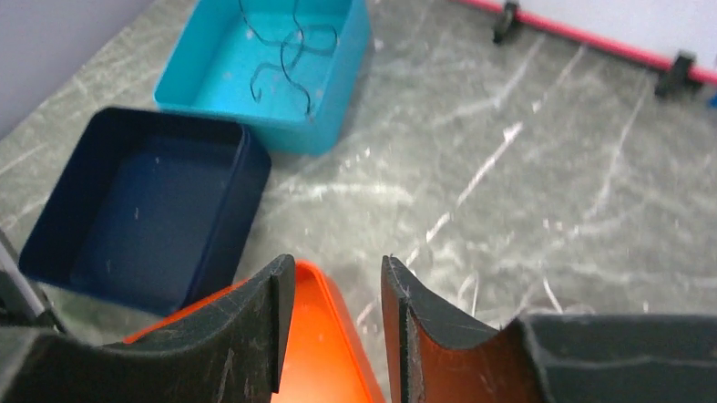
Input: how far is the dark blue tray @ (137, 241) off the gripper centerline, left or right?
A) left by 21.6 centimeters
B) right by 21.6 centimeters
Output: A)
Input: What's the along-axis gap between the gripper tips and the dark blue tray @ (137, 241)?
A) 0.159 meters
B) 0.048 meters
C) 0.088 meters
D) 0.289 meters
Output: A)
